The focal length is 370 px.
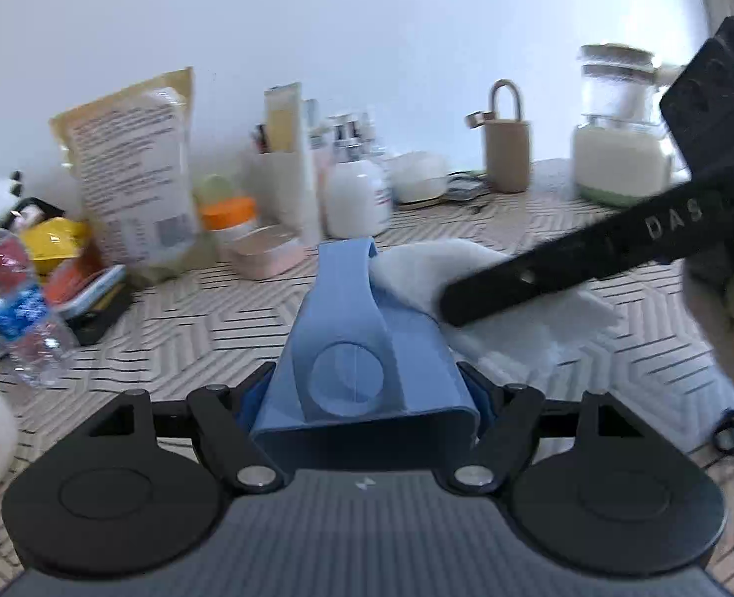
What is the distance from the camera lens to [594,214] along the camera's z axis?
39.6cm

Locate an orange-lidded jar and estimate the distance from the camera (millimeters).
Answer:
(230, 219), 371 millimeters

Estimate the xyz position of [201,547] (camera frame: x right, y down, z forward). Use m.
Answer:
(-0.025, 0.039, 0.044)

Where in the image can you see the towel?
(425, 267)

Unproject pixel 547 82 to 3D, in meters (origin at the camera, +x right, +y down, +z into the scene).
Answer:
(0.371, -0.437, 0.600)

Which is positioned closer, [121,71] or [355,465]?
[355,465]

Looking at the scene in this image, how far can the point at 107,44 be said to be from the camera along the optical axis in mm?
315

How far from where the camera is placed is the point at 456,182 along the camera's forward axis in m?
0.49

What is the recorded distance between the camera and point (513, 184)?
48.3 cm

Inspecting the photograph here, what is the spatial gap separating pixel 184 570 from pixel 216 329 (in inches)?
9.91

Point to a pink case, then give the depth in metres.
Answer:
(265, 256), 0.332 metres

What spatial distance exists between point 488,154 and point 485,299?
0.42m

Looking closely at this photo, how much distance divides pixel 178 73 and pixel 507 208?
1.351 ft

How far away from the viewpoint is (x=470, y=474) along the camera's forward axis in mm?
62

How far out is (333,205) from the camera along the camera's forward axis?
38.4 centimetres

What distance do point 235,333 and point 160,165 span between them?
0.20 m

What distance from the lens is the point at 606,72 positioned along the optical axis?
342mm

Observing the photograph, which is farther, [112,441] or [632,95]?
[632,95]

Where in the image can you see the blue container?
(359,353)

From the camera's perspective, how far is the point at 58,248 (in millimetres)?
266

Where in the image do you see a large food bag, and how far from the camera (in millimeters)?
[131, 174], 307 millimeters

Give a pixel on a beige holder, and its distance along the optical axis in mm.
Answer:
(508, 150), 462 mm

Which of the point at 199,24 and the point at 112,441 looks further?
the point at 199,24
